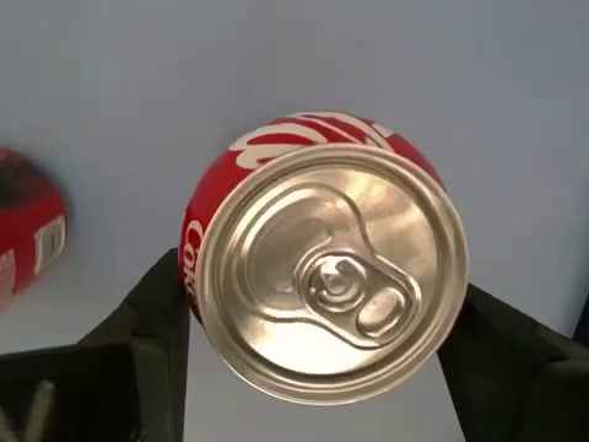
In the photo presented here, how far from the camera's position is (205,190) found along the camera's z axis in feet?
0.28

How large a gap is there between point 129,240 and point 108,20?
3.74 inches

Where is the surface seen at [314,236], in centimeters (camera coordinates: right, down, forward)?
(0.4, 0.3, 8.1)

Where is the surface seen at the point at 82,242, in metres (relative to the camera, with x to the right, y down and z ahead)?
(-0.099, 0.010, 0.187)

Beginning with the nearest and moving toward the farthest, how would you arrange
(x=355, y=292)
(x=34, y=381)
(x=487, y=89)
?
(x=34, y=381)
(x=355, y=292)
(x=487, y=89)

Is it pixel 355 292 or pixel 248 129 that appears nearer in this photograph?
pixel 355 292

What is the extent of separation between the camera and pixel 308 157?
7.8 centimetres

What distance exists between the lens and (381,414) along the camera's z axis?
0.22m

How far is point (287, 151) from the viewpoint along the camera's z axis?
80 mm

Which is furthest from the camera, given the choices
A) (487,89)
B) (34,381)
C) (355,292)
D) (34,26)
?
(487,89)

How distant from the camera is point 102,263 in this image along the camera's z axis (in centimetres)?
19.0

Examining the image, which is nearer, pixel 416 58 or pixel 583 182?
pixel 416 58

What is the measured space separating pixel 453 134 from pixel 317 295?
0.14m

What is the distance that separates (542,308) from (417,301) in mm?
180

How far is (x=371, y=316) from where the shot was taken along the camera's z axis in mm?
83

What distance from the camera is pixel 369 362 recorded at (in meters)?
0.09

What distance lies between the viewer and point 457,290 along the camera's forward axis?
83mm

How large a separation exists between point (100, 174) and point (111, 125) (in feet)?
0.07

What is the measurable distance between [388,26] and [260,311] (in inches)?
5.72

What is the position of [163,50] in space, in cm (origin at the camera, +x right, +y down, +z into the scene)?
(-5.6, -7.3, 17.0)

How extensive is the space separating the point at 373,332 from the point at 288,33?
138 millimetres

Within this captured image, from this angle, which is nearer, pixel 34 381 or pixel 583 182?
pixel 34 381

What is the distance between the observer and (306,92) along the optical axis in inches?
6.99
